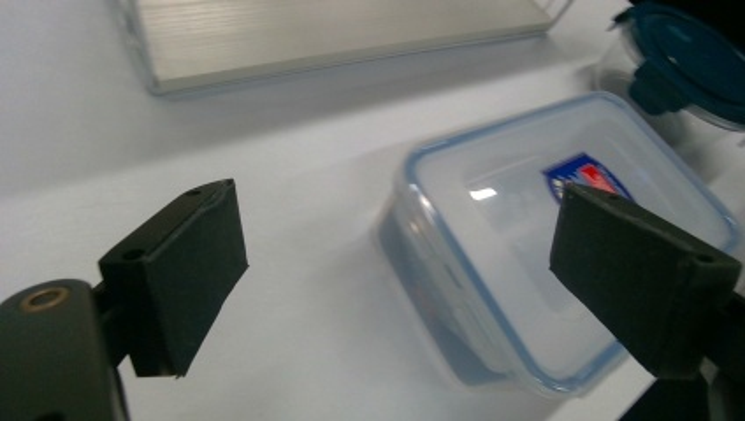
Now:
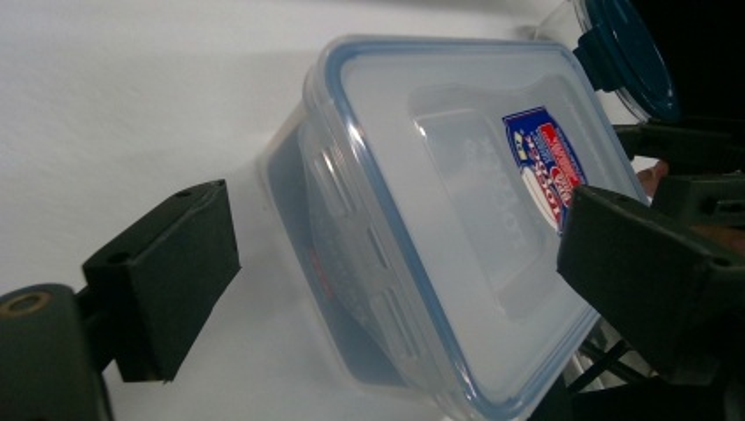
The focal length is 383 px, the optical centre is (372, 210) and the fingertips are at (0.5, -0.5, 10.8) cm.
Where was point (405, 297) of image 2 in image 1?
[476, 306]
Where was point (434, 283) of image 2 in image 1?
[495, 295]
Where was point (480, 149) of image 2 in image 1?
[523, 199]
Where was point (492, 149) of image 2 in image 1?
[533, 197]
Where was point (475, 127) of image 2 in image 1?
[516, 183]
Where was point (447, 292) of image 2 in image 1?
[506, 300]
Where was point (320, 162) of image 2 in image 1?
[409, 227]
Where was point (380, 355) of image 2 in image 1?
[470, 352]
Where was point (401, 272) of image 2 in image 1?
[470, 290]
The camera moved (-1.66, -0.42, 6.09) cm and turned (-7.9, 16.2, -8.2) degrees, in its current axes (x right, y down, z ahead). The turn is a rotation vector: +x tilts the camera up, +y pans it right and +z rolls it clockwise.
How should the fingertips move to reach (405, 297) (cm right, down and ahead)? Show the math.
Match in image 1: (476, 306)
Lens distortion: small
Without the rotation = (476, 306) rotated by (7.9, -16.2, 8.2) degrees = (354, 255)
Disparity in x = 354 - 405 = -51 px
Pixels from centre = 354 - 372 = -18 px
Depth = (focal length × move right - pixels from centre × move ahead) / disparity = (383 × (-1.66) - (-18) × 6.09) / (-51) = (-635.78 - (-109.62)) / (-51) = -526.16 / (-51) = 10.3 cm
Right of the camera = (x - centre x) × depth / focal length = (405 - 372) × 10.3 / 383 = 0.9 cm
Down from the camera = (y - centre y) × depth / focal length = (297 - 210) × 10.3 / 383 = 2.3 cm
Offset = (right, down, depth) - fingertips = (0.9, 2.3, 10.3) - (0.5, -0.5, 10.8) = (0.4, 2.8, -0.5) cm
Would the fingertips close on that exact spot? no
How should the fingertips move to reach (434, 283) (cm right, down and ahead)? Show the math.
Match in image 1: (495, 295)
Lens distortion: small
Without the rotation = (495, 295) rotated by (7.9, -16.2, 8.2) degrees = (373, 246)
Disparity in x = 373 - 434 = -61 px
Pixels from centre = 373 - 372 = 1 px
Depth = (focal length × move right - pixels from centre × move ahead) / disparity = (383 × (-1.66) - 1 × 6.09) / (-61) = (-635.78 - 6.09) / (-61) = -641.87 / (-61) = 10.5 cm
Right of the camera = (x - centre x) × depth / focal length = (434 - 372) × 10.5 / 383 = 1.7 cm
Down from the camera = (y - centre y) × depth / focal length = (283 - 210) × 10.5 / 383 = 2.0 cm
Offset = (right, down, depth) - fingertips = (1.7, 2.0, 10.5) - (0.5, -0.5, 10.8) = (1.2, 2.5, -0.3) cm
Would the fingertips close on that exact spot? no
